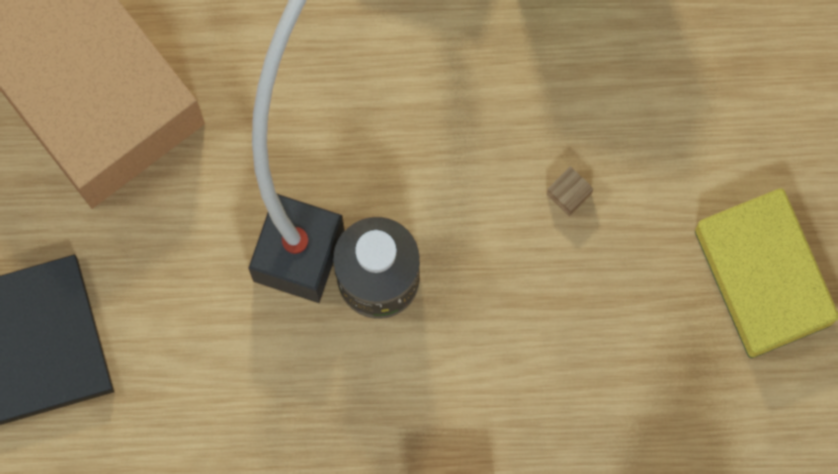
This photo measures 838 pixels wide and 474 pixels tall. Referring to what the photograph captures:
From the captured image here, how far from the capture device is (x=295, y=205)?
236.6 cm

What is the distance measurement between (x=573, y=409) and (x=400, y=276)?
0.644 ft

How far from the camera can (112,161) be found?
235.6cm

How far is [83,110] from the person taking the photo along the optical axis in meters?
2.362

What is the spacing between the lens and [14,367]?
239.9cm

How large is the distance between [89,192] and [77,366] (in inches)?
5.49

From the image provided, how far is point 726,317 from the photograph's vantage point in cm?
242.7

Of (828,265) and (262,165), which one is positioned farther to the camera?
(828,265)

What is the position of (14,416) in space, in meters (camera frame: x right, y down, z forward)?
(-0.319, 0.142, 2.393)

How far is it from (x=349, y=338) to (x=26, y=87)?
0.325m

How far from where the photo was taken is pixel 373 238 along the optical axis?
7.542 feet

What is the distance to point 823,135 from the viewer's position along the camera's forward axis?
245.1cm

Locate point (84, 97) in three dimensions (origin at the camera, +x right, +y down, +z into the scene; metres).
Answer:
(-0.261, -0.109, 2.364)

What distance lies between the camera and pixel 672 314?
7.963 feet

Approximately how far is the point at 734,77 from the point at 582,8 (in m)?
0.136
